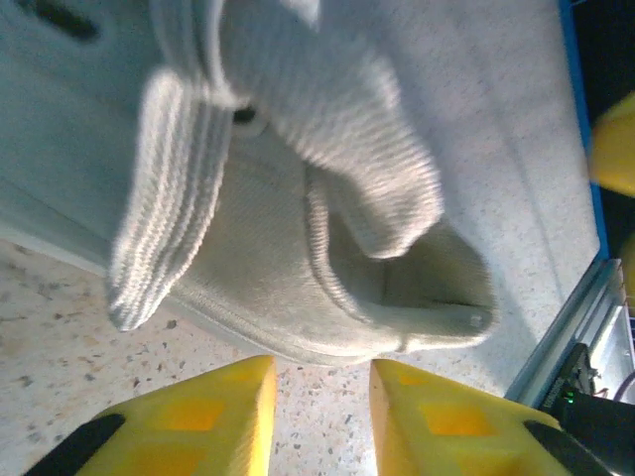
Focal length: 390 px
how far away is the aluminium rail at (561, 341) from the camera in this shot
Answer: 16.3 inches
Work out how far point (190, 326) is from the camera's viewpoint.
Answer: 6.0 inches
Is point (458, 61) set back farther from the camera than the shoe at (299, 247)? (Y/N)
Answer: Y
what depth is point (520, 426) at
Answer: 2.4 inches
